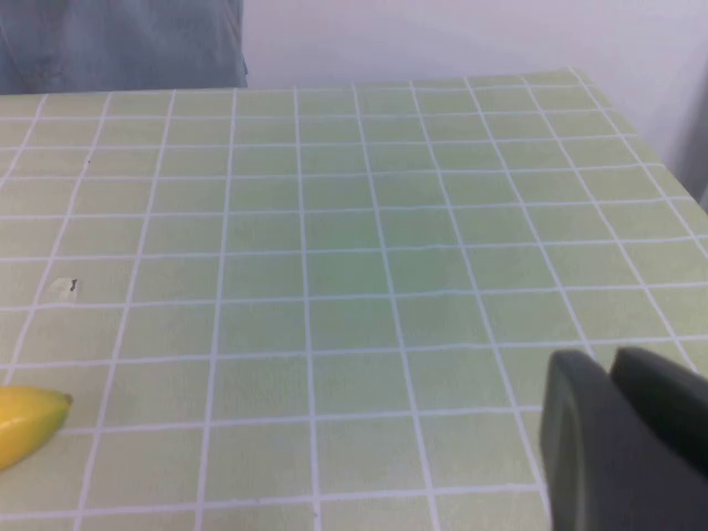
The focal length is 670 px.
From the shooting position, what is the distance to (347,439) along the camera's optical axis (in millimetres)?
341

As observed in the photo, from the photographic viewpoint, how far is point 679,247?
1.565ft

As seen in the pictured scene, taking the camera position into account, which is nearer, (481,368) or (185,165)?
(481,368)

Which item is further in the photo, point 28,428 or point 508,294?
point 508,294

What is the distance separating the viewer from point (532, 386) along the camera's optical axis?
372mm

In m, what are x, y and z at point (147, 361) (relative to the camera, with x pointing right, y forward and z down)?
(-0.114, 0.376, 0.045)

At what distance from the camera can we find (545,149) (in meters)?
0.58

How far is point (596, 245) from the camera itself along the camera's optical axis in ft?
1.56

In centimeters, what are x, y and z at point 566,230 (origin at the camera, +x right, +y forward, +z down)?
(15.6, 48.8, -3.6)

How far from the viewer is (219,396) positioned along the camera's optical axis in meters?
0.36

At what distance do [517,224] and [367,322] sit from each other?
0.507ft

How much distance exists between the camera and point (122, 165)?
0.53m

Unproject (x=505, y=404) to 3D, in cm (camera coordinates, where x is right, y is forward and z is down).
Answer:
(8.2, 36.2, 6.7)

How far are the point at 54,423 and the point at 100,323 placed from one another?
2.98 inches

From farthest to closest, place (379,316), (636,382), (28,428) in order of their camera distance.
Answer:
(379,316)
(28,428)
(636,382)

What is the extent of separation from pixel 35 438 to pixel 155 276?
5.25 inches

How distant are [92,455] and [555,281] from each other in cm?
29.6

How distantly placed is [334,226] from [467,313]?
4.79 inches

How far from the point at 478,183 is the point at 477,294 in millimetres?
138

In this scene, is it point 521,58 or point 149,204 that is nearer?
point 149,204

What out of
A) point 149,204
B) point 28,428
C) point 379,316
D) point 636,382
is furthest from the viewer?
point 149,204

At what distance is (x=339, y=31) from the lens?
0.73 metres

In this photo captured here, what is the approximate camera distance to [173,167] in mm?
534
